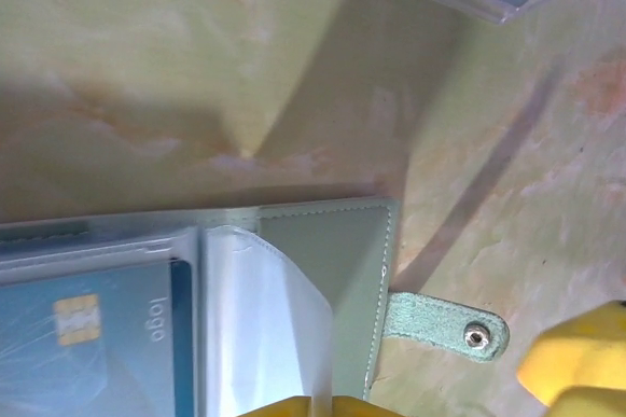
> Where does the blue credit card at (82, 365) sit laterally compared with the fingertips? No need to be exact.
Left 5 cm
